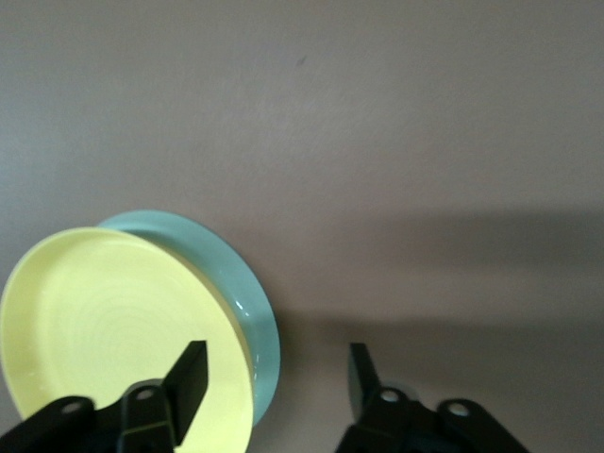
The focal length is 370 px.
What's the approach-axis offset to the yellow plate @ 101,310 from the fingertips? No need to be exact. Answer: About 4 in along the axis.
Is the gripper more to the left than the yellow plate @ 101,310 is? Answer: No.
